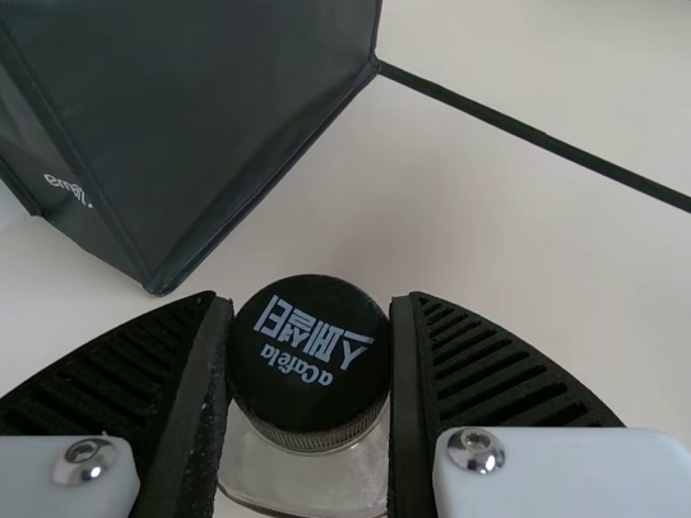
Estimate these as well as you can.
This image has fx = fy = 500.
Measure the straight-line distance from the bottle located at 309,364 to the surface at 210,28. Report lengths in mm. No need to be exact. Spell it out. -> two hundred eight millimetres
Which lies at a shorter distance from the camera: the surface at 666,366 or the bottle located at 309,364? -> the bottle located at 309,364
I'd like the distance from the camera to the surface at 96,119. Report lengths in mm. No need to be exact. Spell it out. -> two hundred twenty-eight millimetres
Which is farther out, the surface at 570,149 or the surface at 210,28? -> the surface at 570,149
